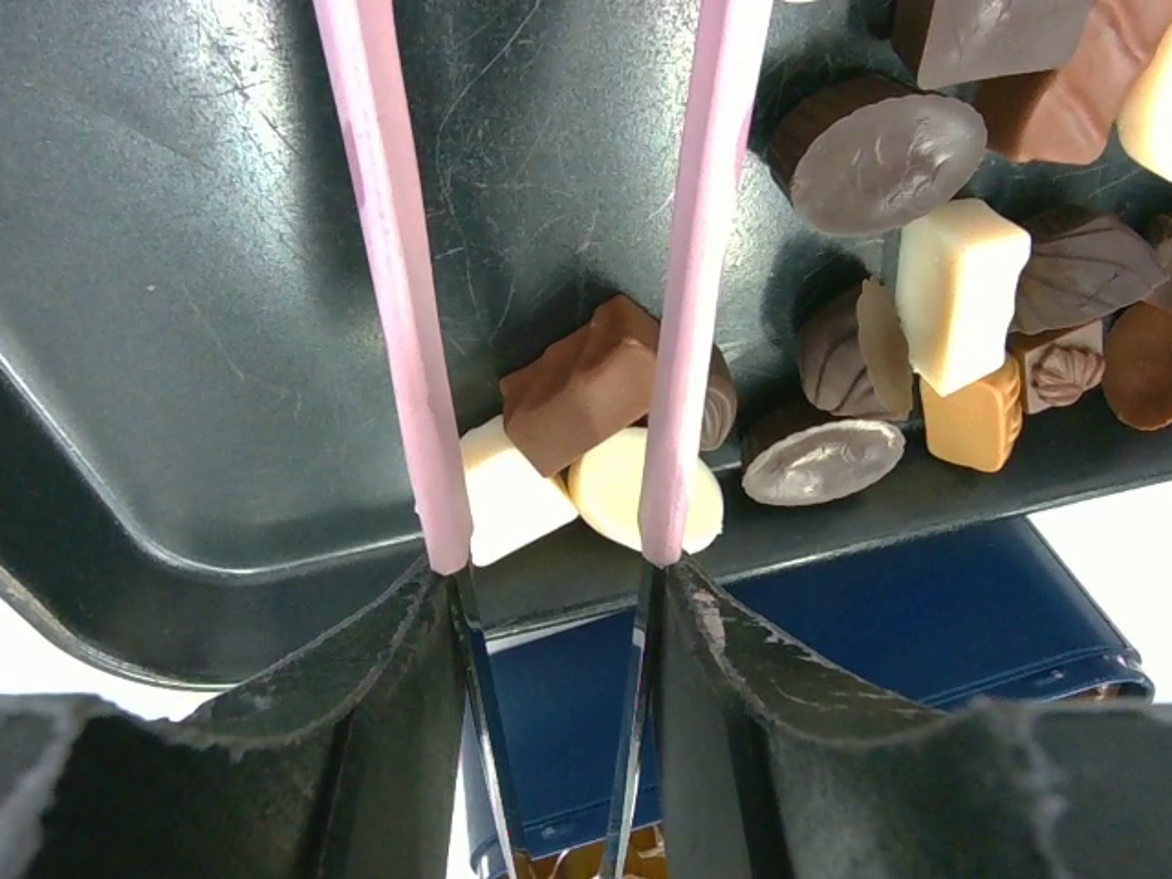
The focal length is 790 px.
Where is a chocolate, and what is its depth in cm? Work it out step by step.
Pixel: (876, 156)
Opposite edges: (787, 194), (967, 104)
Size in pixels = sqrt((967 - 787)^2 + (194 - 104)^2) = 201 px
Physical size ≈ 3.2 cm
Depth = focal length * physical size / size in pixels = 790 * 3.2 / 201 = 12.6 cm
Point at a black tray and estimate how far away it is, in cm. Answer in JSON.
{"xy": [83, 343], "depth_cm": 14.7}
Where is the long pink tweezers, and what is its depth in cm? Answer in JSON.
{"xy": [682, 370], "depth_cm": 9.9}
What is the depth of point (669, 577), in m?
0.11
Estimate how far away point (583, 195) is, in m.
0.14
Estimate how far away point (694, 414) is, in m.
0.10
